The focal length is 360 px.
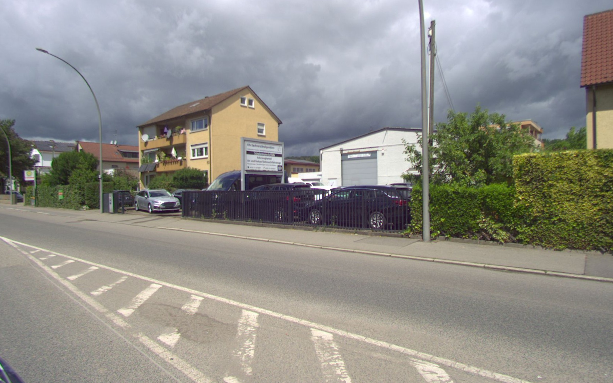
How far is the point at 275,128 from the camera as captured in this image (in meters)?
42.9

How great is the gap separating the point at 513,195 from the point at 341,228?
536 cm

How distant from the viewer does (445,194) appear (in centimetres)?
997

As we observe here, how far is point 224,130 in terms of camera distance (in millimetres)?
37027

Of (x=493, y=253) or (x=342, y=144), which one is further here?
(x=342, y=144)

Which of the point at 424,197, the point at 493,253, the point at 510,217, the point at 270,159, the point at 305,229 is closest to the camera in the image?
the point at 493,253

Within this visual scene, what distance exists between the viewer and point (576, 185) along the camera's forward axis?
27.1 ft

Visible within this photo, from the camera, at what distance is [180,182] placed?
3398 cm

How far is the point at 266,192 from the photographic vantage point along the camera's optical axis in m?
14.4

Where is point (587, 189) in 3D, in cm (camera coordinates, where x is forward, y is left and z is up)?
(820, -610, 6)

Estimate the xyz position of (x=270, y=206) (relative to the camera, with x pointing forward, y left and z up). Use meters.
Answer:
(14.18, 1.42, -0.55)

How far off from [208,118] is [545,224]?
32376mm

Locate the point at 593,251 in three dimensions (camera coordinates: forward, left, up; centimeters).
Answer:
(825, -624, -126)

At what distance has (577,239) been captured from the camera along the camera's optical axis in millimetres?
8382

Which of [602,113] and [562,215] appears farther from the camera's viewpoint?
[602,113]

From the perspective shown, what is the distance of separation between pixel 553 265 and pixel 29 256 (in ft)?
36.6

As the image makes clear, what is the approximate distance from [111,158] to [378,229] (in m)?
66.8

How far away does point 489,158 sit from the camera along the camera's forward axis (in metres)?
10.3

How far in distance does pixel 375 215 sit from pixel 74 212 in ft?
78.4

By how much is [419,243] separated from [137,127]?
42781 mm

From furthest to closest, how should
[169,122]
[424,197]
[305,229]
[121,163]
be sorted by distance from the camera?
[121,163], [169,122], [305,229], [424,197]

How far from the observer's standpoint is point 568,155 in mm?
8296
